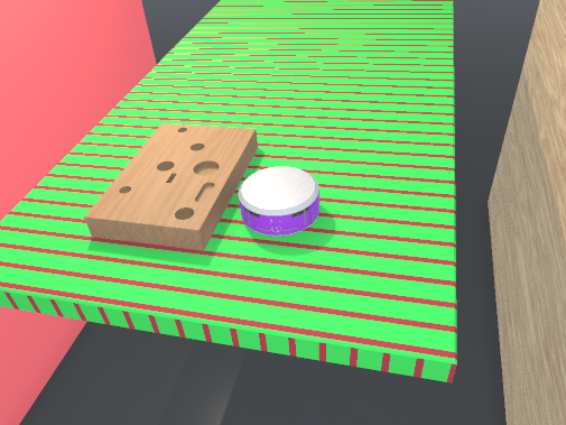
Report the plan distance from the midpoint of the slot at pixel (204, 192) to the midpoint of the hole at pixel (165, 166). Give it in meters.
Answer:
0.078
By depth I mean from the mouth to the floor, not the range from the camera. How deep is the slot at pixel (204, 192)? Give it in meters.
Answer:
0.005
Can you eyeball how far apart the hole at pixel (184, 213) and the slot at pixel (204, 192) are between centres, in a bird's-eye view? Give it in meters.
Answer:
0.039
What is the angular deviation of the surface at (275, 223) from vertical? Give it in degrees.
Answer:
0
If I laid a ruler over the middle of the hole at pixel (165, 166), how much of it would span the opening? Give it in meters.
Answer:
0.021
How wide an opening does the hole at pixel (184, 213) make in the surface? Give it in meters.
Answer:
0.020
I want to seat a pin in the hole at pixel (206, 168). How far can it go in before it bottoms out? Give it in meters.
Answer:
0.008
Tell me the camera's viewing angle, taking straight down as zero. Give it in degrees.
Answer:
52
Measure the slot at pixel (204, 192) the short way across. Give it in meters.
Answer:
0.013
